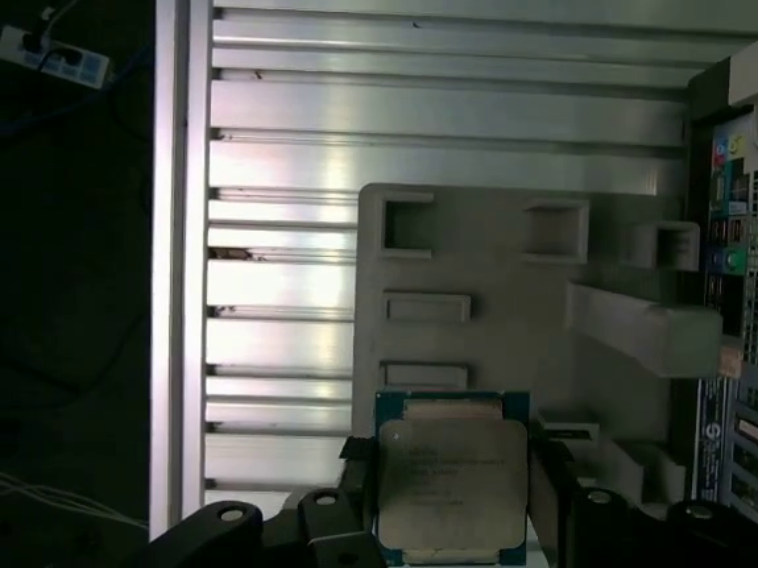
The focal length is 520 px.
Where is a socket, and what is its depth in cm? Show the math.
Location: (92, 70)
Opposite edges: (48, 74), (58, 42)
Size in pixels = √((58 − 48)² + (74 − 42)²) = 34 px
Real size ≈ 7.3 cm
Depth = focal length × real size / size in pixels = 520 × 7.3 / 34 = 111.6 cm
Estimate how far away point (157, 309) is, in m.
0.34
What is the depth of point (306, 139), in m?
0.35
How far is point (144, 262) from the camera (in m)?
1.13
